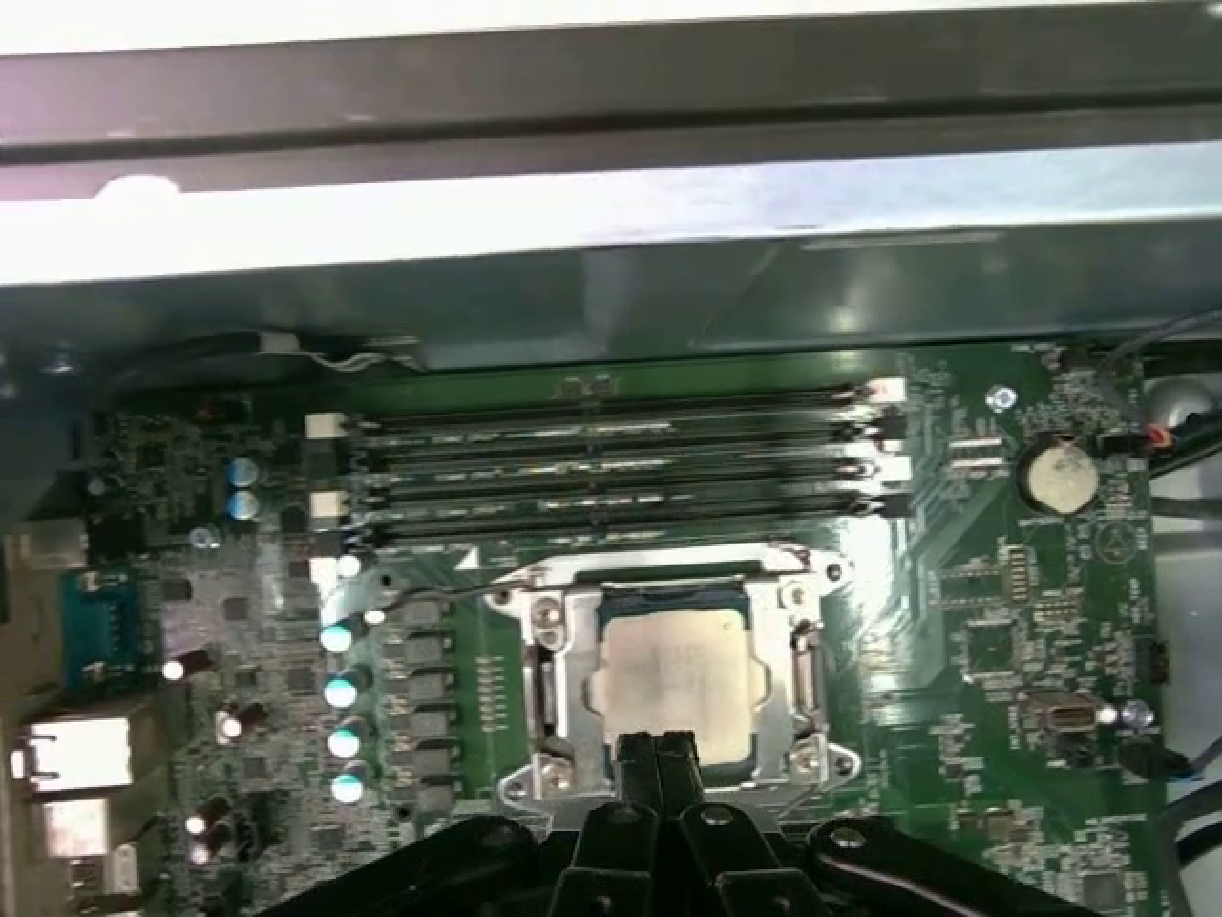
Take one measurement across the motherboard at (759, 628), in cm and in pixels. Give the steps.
Real size ≈ 31.0 cm
Endpoints: (63, 630), (1155, 628)
Apparent size = √((1155 - 63)² + (630 - 628)²) = 1092 px
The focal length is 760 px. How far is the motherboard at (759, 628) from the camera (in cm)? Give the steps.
Depth = focal length × real size / apparent size = 760 × 31.0 / 1092 = 21.6 cm
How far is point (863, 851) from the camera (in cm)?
10.3
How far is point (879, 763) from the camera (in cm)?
21.9
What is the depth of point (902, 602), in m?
0.219
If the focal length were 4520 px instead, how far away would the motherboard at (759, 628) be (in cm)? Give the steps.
Depth = focal length × real size / apparent size = 4520 × 31.0 / 1092 = 128.3 cm
